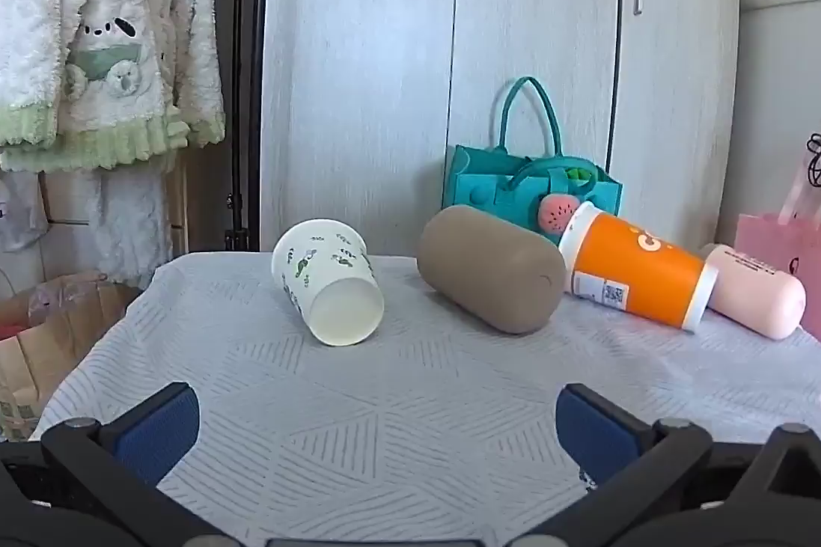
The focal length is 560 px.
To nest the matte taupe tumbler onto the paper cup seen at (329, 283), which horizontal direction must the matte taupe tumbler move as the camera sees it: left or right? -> left
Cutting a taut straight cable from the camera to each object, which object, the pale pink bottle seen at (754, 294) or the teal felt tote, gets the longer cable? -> the teal felt tote
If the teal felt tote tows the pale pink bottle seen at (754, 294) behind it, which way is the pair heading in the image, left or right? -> left
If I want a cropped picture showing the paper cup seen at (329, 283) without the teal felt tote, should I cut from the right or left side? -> right
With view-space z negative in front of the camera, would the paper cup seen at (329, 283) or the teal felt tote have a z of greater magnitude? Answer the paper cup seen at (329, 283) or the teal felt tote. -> the teal felt tote
